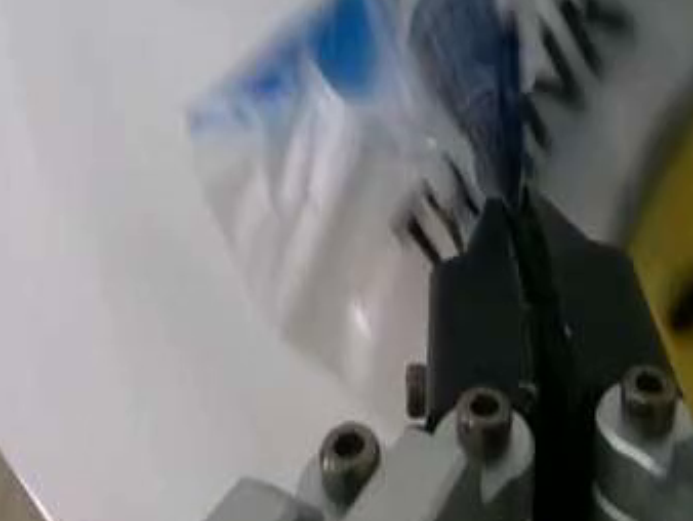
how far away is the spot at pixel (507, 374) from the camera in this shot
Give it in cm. The spot at pixel (507, 374) sits about 9.5 centimeters away.
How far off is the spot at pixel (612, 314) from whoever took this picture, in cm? Roughly 10.1 centimeters.
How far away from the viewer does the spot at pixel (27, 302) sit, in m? About 0.667 meters.
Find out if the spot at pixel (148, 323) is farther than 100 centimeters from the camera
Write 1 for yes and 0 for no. 0
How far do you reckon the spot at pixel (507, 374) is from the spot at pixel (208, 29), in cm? It's about 31.4 centimeters.
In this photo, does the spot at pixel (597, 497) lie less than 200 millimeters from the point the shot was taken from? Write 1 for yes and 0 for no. 1
